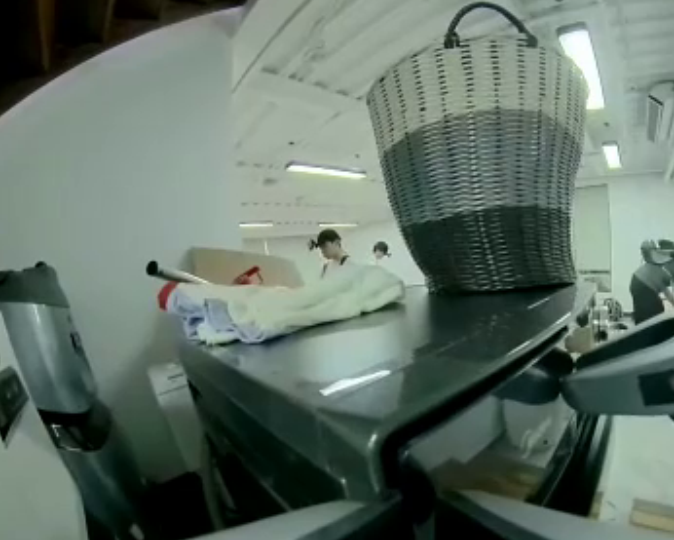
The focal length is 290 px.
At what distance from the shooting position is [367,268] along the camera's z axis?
1.501ft

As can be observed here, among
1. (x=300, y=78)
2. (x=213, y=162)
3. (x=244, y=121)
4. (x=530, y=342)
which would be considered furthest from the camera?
(x=244, y=121)

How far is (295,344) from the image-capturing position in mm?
248

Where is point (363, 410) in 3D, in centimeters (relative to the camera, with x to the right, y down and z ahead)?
(0.9, 5.5, 10.6)

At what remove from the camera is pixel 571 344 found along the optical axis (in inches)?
7.06

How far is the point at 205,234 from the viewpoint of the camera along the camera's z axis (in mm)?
1462

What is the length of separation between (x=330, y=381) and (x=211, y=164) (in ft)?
5.237

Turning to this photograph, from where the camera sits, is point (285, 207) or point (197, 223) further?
point (285, 207)

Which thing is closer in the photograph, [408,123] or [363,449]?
[363,449]

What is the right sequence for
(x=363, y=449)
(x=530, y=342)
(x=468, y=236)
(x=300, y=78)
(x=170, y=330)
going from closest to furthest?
(x=363, y=449) < (x=530, y=342) < (x=468, y=236) < (x=170, y=330) < (x=300, y=78)

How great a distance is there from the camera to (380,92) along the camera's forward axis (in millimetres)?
519

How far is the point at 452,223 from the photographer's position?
45.8 centimetres

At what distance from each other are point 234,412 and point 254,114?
3.309 metres

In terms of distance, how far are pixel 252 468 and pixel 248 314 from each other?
0.169 meters

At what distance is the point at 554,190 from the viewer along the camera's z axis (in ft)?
1.354

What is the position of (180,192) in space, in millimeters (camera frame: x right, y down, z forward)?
(-731, -379, 1383)

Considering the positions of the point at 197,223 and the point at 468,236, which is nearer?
the point at 468,236

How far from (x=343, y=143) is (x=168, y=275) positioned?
140.25 inches

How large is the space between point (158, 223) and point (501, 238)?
139.2cm

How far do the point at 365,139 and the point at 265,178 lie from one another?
157.6 cm

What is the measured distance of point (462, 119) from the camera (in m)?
0.418

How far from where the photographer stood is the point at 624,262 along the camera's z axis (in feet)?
10.185

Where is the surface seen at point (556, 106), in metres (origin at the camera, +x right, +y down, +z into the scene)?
(0.333, -0.294, 0.386)
